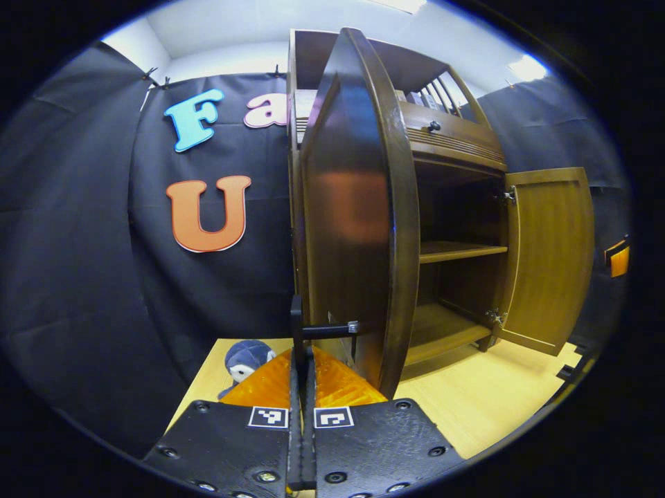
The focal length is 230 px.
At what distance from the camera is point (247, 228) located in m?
0.711

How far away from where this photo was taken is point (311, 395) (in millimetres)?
79

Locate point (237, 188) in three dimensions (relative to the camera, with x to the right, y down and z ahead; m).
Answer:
(-0.320, -0.240, 0.686)

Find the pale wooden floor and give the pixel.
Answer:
[490,395]

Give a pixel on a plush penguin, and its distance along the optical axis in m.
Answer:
(244, 360), 0.298 m

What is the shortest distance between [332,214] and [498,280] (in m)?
0.566

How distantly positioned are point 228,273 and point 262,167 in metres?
0.445

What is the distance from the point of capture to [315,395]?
0.079 m

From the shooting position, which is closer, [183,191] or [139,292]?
[139,292]

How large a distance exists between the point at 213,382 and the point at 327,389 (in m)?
0.523

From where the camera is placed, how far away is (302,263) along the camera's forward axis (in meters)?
0.349

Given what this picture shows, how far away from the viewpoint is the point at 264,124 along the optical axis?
705 millimetres

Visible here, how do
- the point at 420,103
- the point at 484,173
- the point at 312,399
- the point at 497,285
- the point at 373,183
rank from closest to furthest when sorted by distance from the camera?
the point at 312,399, the point at 373,183, the point at 484,173, the point at 497,285, the point at 420,103

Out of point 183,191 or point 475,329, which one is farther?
point 183,191

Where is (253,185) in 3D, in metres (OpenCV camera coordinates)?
(-0.273, -0.257, 0.710)

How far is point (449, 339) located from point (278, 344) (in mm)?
528

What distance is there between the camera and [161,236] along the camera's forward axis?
1.921 feet

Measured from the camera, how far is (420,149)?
0.352 m

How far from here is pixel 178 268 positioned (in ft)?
2.041
